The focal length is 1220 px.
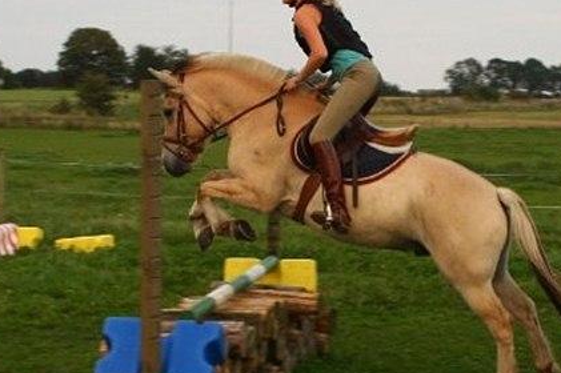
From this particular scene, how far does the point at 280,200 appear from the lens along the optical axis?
25.1 ft

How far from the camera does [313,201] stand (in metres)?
7.57

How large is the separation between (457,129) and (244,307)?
3132cm

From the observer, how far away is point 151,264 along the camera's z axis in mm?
6644

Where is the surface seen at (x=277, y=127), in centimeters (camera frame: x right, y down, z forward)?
(-2, -37, 770)

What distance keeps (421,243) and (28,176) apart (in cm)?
1856

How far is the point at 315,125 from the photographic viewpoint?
7485mm

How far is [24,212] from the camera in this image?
17.5 meters

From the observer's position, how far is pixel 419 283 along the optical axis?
40.4 feet

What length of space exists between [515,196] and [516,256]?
6.26 meters

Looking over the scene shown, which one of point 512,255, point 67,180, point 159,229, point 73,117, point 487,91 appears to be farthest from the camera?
point 487,91

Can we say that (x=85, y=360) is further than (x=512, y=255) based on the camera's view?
No

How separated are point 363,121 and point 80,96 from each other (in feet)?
89.4

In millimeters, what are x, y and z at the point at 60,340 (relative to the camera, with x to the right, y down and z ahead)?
(-1779, 1245, 9856)

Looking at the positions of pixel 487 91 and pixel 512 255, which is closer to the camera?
pixel 512 255

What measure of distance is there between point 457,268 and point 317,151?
114cm

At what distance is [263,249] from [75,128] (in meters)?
25.7

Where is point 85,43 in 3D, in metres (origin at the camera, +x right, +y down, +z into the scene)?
(-2.21, -1.62, 13.83)

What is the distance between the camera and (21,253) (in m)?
13.7

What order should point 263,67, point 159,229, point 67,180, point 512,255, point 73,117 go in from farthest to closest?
point 73,117 → point 67,180 → point 512,255 → point 263,67 → point 159,229

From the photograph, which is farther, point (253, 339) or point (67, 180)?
point (67, 180)

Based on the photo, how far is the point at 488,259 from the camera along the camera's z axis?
24.8ft

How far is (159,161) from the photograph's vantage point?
674cm
